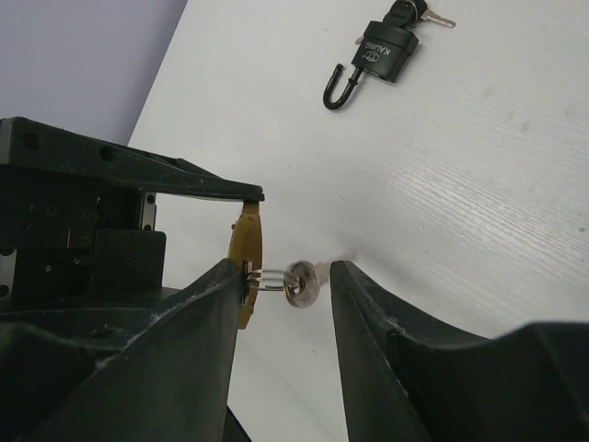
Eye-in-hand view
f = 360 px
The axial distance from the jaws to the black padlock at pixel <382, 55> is 28.2cm.
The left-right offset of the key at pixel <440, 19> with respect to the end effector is 15.0cm right.
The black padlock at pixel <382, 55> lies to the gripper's right.
